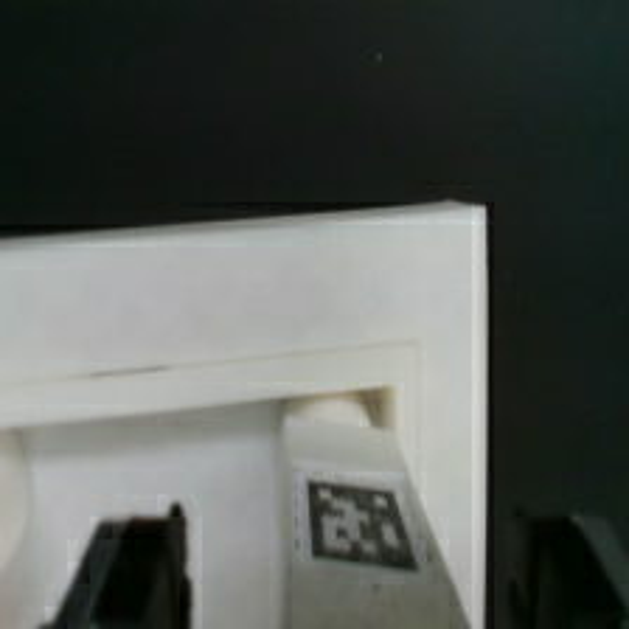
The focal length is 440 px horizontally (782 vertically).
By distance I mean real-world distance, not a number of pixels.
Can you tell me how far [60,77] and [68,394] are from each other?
58 mm

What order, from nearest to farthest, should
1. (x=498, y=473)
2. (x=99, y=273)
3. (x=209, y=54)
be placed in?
(x=99, y=273) → (x=209, y=54) → (x=498, y=473)

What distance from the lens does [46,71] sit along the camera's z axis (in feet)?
0.447

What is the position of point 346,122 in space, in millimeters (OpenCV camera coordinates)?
(9, -35, 146)

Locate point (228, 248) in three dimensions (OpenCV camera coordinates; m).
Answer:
(-0.024, -0.009, 0.117)

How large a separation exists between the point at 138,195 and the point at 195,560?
0.071 metres

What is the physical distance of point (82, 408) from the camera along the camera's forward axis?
0.117 metres

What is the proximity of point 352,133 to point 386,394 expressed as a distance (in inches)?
2.01

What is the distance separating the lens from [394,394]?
0.125 m

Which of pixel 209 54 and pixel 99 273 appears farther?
pixel 209 54

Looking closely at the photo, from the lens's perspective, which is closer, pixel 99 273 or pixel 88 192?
pixel 99 273

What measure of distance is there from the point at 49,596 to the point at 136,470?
3.9 cm

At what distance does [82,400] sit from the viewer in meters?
0.117

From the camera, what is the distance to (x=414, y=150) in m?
0.149

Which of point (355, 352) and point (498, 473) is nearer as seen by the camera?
point (355, 352)

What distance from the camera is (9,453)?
144 mm

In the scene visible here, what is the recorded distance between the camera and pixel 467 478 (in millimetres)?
129

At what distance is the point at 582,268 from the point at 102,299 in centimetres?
15.5

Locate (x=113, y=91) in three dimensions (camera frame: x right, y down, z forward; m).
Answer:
(-0.064, -0.038, 0.139)

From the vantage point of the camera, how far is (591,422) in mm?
164

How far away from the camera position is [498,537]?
0.539ft

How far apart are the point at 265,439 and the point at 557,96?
0.118m

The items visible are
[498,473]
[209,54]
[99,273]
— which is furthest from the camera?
[498,473]
